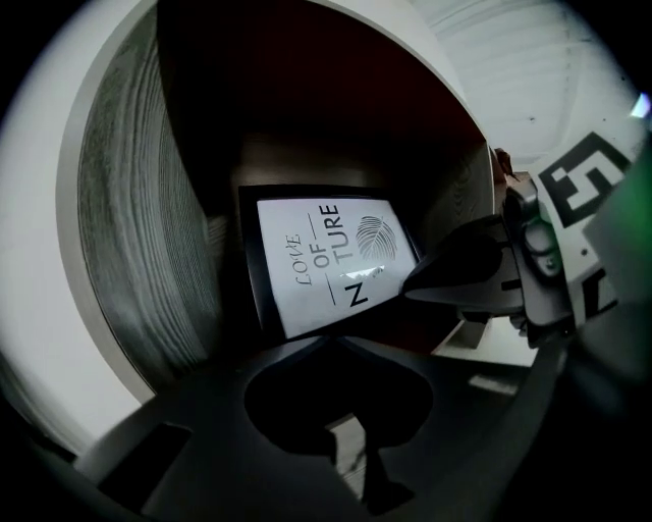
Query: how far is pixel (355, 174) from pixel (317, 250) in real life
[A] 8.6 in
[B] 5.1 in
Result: B
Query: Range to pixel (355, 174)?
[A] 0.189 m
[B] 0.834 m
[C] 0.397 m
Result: A
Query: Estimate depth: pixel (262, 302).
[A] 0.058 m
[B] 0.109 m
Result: B
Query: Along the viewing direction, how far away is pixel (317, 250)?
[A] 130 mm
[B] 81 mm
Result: A
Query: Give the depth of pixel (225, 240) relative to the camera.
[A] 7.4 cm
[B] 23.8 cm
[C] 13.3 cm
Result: C
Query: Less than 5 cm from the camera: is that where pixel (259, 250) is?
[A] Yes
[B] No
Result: B
